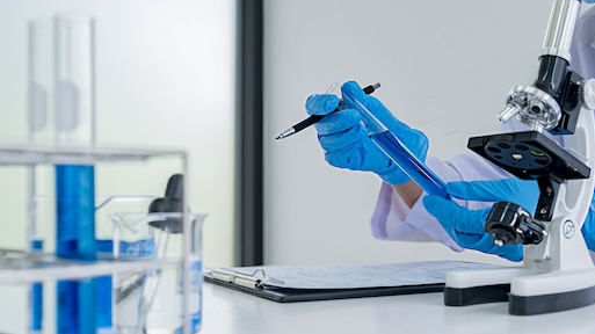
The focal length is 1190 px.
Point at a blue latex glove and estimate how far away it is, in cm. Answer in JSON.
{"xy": [355, 135], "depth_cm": 108.8}
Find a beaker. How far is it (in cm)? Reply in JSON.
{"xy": [108, 245], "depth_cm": 70.2}
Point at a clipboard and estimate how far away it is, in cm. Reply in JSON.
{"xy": [336, 281], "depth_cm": 100.9}
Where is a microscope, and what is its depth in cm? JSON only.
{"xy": [556, 182], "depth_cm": 91.6}
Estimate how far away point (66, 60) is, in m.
0.627
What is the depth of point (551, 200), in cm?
91.9
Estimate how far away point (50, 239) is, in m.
0.626
